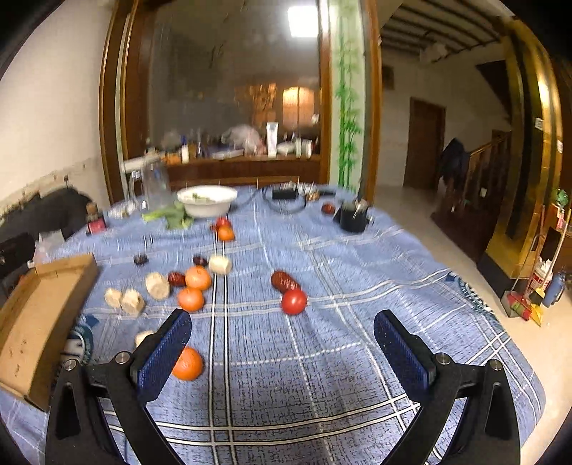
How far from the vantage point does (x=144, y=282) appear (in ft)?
0.965

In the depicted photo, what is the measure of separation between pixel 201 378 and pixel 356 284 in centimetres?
23.0

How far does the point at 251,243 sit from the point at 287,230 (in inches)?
3.39

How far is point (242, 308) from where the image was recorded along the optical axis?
0.853 ft

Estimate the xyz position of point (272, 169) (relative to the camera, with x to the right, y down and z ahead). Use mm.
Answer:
(-48, -375, 1016)

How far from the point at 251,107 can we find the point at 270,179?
17.81 inches

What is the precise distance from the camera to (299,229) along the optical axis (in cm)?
45.4

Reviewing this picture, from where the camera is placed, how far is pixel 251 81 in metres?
0.951

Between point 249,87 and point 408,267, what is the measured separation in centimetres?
118.8

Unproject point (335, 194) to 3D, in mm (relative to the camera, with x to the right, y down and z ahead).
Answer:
(168, -166, 675)

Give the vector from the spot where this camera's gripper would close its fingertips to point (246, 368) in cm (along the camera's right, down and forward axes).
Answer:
(-3.5, 8.0, 5.6)

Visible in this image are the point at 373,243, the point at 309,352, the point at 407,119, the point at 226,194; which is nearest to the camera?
the point at 309,352

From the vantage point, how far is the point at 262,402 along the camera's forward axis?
0.503ft

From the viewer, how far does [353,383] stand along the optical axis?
0.165 m

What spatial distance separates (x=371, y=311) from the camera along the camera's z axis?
0.819 feet

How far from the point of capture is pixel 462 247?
185.9 cm

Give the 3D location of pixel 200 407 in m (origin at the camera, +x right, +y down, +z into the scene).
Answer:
(-0.071, 0.140, 0.143)

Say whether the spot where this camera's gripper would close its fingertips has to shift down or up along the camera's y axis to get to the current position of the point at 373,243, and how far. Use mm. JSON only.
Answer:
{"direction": "up", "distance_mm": 44}

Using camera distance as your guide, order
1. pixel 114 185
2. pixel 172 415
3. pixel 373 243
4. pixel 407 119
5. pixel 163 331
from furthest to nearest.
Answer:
pixel 407 119 > pixel 114 185 > pixel 373 243 > pixel 172 415 > pixel 163 331

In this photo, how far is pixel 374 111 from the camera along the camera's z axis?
0.848m

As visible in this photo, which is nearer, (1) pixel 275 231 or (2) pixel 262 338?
(2) pixel 262 338

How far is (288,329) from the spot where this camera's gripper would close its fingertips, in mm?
115

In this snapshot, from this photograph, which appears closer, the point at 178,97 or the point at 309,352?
the point at 309,352

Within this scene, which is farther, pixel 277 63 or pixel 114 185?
pixel 114 185

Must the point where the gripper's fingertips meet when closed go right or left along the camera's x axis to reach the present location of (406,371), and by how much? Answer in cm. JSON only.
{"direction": "right", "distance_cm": 4.8}

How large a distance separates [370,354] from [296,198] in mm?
524

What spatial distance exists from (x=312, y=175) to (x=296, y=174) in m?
0.081
